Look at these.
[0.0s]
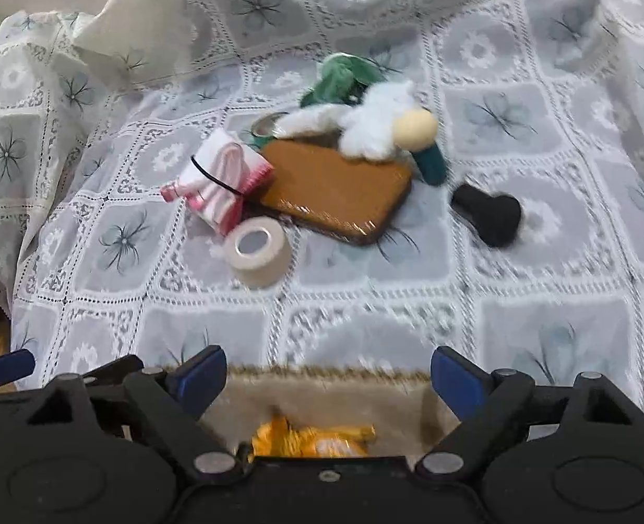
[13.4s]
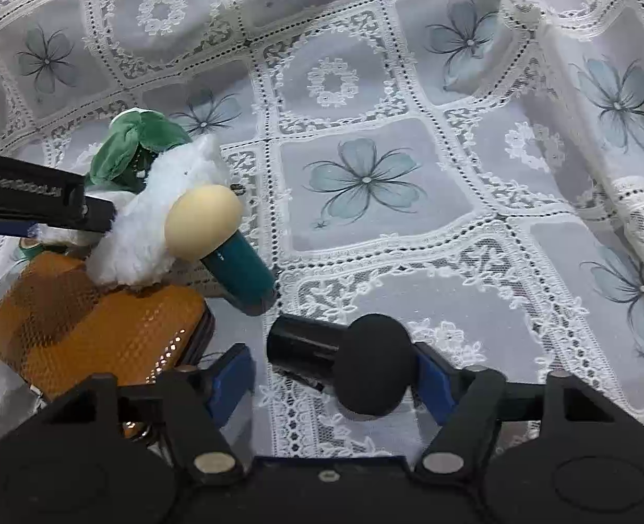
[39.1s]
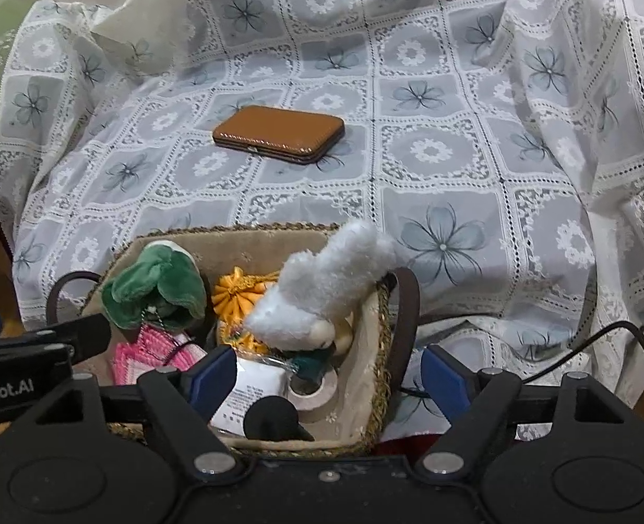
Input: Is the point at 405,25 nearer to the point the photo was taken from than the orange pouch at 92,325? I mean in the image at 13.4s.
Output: No
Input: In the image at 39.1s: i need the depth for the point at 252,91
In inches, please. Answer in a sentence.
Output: The distance from the camera to the point at 252,91 is 21.3 inches.
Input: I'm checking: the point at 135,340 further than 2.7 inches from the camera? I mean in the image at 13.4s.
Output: Yes
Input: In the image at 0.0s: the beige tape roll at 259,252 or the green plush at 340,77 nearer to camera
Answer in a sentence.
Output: Between the beige tape roll at 259,252 and the green plush at 340,77, the lens is nearest to the beige tape roll.
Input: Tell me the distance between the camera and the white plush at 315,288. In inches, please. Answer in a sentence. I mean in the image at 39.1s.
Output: The white plush at 315,288 has a depth from the camera of 9.6 inches.
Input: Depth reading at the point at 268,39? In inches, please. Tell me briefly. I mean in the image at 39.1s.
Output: The point at 268,39 sits 21.8 inches from the camera.
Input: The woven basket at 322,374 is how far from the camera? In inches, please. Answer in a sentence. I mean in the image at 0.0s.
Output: From where the picture was taken, the woven basket at 322,374 is about 8.6 inches away.
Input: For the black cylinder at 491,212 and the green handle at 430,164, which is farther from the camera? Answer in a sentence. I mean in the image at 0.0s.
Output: In terms of distance to the camera, between the black cylinder at 491,212 and the green handle at 430,164 the larger belongs to the green handle.
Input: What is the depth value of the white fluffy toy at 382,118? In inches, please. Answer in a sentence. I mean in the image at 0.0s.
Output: Looking through the camera, the white fluffy toy at 382,118 is about 12.1 inches away.
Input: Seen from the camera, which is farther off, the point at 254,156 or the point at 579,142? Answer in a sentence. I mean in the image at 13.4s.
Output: Of the point at 254,156 and the point at 579,142, the one sitting further away is the point at 254,156.
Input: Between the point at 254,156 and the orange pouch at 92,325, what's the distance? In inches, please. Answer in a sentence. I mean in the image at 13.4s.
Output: As the crow flies, the point at 254,156 to the orange pouch at 92,325 is 6.5 inches.
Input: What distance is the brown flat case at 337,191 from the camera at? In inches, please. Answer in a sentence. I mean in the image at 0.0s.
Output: The distance between the lens and the brown flat case at 337,191 is 11.6 inches.
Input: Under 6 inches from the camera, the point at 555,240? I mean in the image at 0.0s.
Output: No
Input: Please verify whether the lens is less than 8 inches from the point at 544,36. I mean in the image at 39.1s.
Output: No
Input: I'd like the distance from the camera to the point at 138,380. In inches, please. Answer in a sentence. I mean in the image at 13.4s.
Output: Measured from the camera, the point at 138,380 is 5.6 inches away.
